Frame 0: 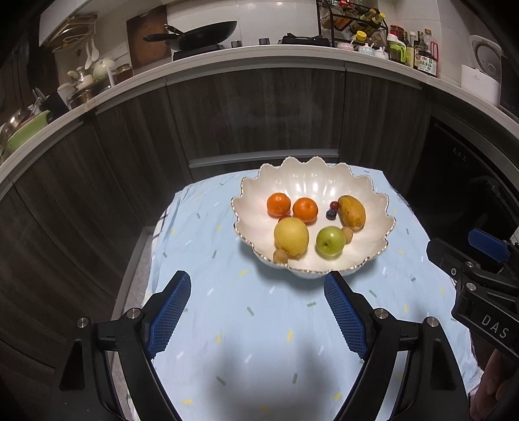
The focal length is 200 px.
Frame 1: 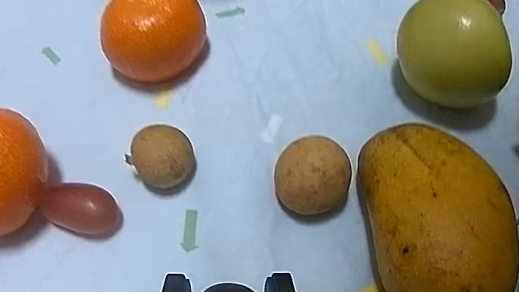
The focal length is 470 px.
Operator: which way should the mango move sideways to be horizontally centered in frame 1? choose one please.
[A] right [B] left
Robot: B
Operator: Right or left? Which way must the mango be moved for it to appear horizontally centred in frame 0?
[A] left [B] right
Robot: A
